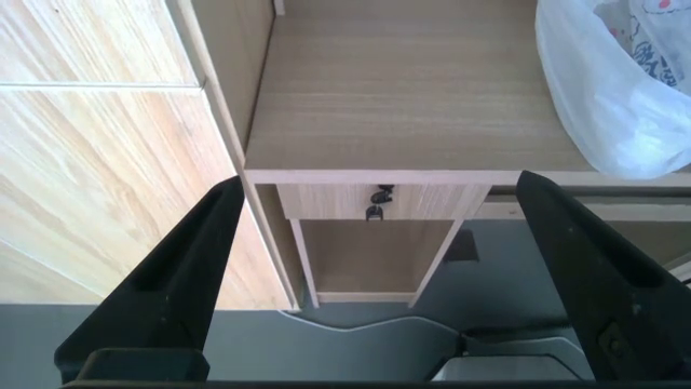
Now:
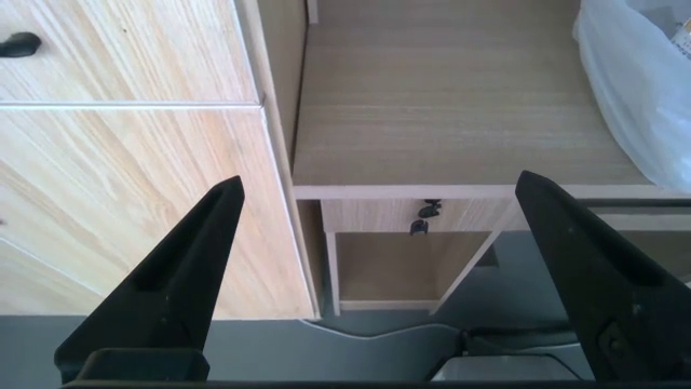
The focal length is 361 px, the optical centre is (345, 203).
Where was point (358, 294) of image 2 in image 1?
[336, 286]
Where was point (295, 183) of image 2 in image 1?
[248, 167]
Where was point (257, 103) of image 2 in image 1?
[197, 85]
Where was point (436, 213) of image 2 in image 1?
[389, 199]
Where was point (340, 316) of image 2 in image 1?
[319, 308]
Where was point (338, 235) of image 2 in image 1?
[302, 222]
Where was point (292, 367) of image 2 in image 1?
[269, 358]
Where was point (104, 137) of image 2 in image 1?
[54, 119]
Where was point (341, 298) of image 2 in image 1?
[318, 290]
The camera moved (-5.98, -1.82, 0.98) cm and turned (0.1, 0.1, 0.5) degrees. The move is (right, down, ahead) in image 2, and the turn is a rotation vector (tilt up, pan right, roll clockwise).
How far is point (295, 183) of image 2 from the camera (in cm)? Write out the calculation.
Match in image 1: (248, 167)
Lens distortion: small
Corrected for the turn = (248, 167) rotated by (-0.1, -0.1, -0.5) degrees = (247, 168)
Disparity in x = 247 - 295 = -48 px
Pixels from centre = 247 - 345 = -98 px
Depth = (focal length × move right - pixels from centre × move ahead) / disparity = (361 × (-5.98) - (-98) × 0.98) / (-48) = (-2158.78 - (-96.04)) / (-48) = -2062.74 / (-48) = 43.0 cm
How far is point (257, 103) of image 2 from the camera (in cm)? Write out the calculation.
Match in image 1: (197, 85)
Lens distortion: small
Corrected for the turn = (197, 85) rotated by (-0.1, -0.1, -0.5) degrees = (195, 87)
Disparity in x = 195 - 257 = -62 px
Pixels from centre = 195 - 345 = -150 px
Depth = (focal length × move right - pixels from centre × move ahead) / disparity = (361 × (-5.98) - (-150) × 0.98) / (-62) = (-2158.78 - (-147)) / (-62) = -2011.78 / (-62) = 32.4 cm
